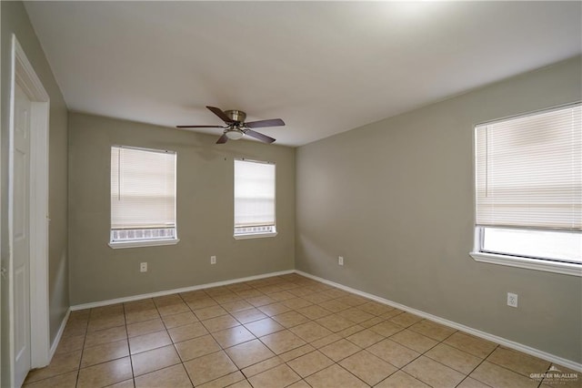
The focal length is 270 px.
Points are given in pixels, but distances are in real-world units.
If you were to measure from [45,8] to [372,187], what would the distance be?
140 inches

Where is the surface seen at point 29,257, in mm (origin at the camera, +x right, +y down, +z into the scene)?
(-1999, 483, 2072)

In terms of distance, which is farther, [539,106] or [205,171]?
[205,171]

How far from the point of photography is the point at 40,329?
214 centimetres

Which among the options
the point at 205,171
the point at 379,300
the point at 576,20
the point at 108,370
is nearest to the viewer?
the point at 576,20

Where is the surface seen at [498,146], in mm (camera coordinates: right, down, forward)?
(1989, -457, 2594)

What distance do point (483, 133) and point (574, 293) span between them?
154 centimetres

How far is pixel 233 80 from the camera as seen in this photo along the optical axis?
8.24ft

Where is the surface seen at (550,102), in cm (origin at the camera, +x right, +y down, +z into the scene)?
(218, -77, 228)

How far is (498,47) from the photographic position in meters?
2.01

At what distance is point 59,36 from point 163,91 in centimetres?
92

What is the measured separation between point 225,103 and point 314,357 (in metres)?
2.68

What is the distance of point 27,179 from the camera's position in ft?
6.69

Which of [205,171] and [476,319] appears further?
[205,171]

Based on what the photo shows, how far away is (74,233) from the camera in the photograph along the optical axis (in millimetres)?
3387

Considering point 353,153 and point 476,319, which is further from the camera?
point 353,153

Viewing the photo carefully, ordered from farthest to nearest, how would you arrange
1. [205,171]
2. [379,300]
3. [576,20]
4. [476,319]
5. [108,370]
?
[205,171] > [379,300] > [476,319] > [108,370] > [576,20]

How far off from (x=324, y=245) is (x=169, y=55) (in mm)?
3529

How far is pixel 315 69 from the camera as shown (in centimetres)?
233

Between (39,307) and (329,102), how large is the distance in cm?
322

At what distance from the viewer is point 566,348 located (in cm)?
219

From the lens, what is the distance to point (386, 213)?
3615 mm

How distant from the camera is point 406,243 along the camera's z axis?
337 cm
